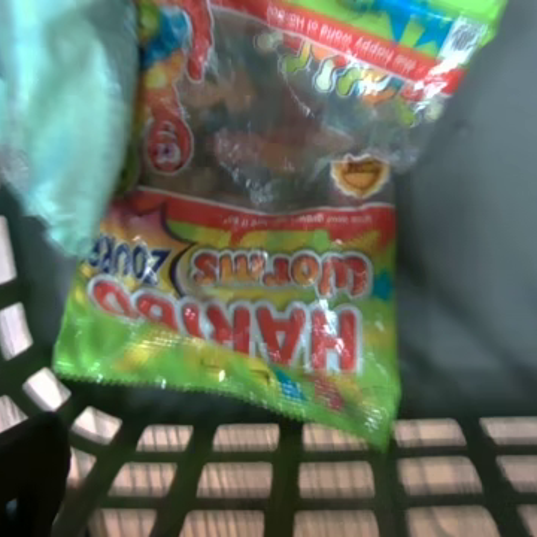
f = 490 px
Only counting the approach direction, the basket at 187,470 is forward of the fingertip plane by 5.8 cm.
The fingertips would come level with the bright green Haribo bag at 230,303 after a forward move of 8.7 cm.
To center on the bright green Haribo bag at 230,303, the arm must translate left.
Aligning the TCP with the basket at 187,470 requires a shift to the left.
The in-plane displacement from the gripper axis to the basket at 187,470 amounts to 4.7 cm left and 7.4 cm down.
